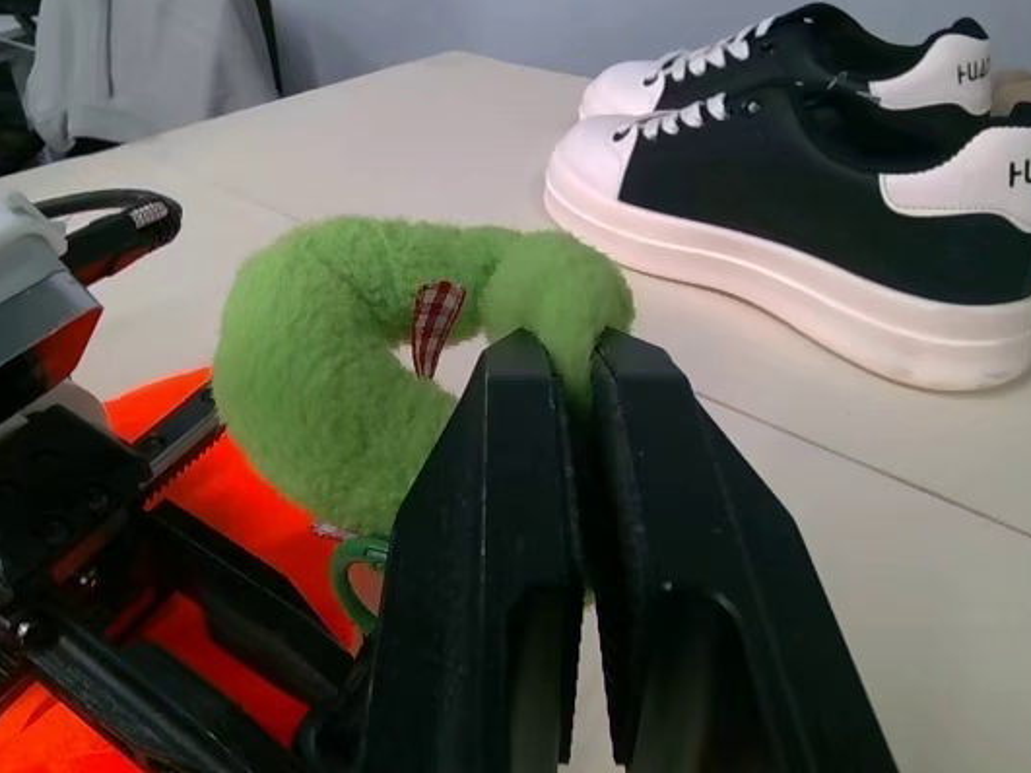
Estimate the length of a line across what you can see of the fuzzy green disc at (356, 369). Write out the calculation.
Physical span ≈ 5.3 cm
Endpoints: (242, 448), (558, 232)
Span in pixels = √((558 − 242)² + (448 − 232)²) = 383 px
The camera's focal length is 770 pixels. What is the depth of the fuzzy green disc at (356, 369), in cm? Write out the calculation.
Distance from the camera = focal length × physical span ÷ span in pixels = 770 × 5.3 ÷ 383 = 10.7 cm
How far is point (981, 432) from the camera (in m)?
0.288
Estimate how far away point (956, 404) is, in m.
0.301
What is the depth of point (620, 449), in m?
0.070
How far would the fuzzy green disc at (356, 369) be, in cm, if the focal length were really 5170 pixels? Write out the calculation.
Distance from the camera = focal length × physical span ÷ span in pixels = 5170 × 5.3 ÷ 383 = 71.5 cm
